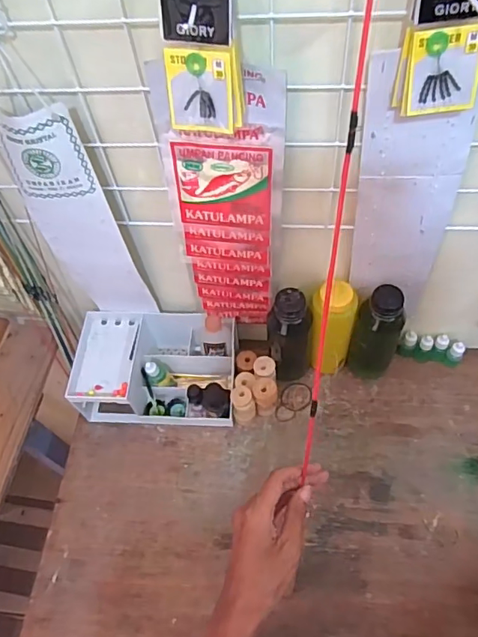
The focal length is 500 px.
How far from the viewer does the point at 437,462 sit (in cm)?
70.6

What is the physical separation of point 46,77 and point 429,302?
1.859ft

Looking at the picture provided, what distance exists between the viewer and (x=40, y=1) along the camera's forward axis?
1.297ft

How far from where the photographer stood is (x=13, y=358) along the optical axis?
0.76 m

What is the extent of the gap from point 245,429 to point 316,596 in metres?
0.24

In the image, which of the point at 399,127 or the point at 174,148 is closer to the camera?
the point at 399,127

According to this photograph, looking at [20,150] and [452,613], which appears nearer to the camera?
[20,150]

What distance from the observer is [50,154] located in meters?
0.48

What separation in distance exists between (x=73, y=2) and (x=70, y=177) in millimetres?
157

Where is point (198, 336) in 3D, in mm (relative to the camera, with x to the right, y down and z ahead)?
(-64, 29, 776)

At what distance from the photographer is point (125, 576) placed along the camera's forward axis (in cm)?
65.3

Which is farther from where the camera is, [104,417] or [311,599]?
[104,417]

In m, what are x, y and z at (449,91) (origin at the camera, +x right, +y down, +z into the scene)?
(0.159, -0.171, 0.378)

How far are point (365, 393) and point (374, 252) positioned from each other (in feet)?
0.84

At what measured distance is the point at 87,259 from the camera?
62.0 cm

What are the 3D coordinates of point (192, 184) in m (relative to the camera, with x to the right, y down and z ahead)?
(-0.047, -0.137, 0.511)

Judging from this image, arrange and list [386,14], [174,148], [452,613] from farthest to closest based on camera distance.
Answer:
[452,613], [174,148], [386,14]

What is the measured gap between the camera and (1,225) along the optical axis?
60.8 centimetres

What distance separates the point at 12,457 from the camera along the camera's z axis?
67.7cm

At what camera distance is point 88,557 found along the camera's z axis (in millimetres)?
673

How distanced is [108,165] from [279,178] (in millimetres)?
187

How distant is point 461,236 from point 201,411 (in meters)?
0.43

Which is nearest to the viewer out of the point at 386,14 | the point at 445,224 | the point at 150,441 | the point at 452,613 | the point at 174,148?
the point at 386,14
